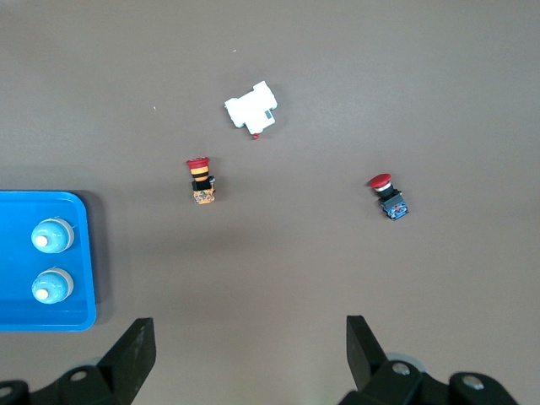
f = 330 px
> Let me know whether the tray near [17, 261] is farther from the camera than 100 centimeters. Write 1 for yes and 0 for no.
0
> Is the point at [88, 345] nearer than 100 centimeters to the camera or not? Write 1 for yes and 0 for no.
1
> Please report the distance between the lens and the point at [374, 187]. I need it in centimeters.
Around 55.9 centimeters
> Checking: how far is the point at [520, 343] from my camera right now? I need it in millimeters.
Around 637 millimeters
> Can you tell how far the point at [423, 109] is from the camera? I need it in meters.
Around 0.555 meters
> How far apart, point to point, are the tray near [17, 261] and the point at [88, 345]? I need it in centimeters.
Around 21.0 centimeters
